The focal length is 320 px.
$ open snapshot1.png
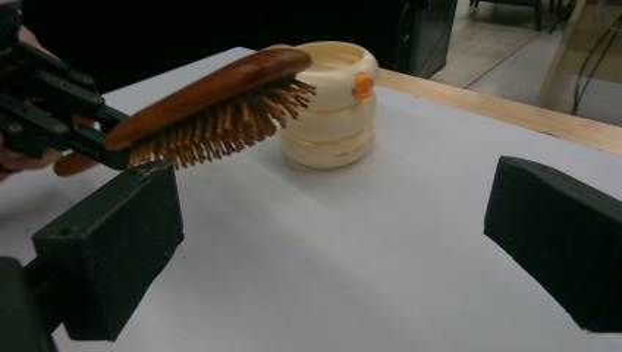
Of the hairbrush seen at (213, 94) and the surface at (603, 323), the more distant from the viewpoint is the hairbrush seen at (213, 94).
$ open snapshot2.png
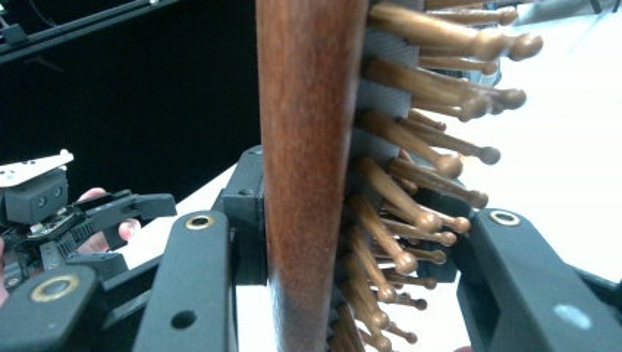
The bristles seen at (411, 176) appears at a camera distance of 0.071 m.
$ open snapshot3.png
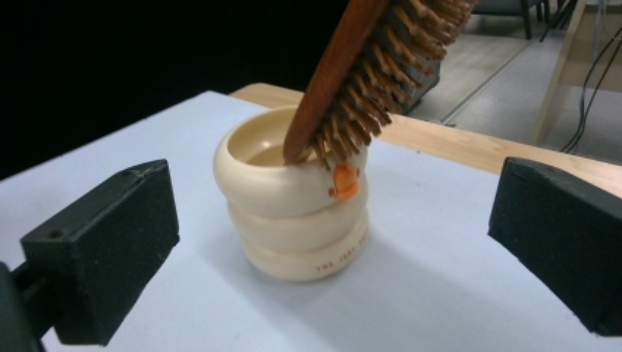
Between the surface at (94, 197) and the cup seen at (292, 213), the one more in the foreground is the surface at (94, 197).
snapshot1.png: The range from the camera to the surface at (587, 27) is 1.131 m.
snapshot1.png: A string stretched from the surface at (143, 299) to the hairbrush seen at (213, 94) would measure 0.158 m.
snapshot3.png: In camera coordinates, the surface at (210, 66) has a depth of 1.246 m.
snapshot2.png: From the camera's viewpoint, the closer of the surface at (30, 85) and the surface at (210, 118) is the surface at (30, 85).
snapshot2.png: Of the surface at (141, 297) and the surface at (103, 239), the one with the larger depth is the surface at (103, 239).
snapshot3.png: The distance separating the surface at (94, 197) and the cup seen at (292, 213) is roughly 0.129 m.
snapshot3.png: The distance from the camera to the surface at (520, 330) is 0.188 m.
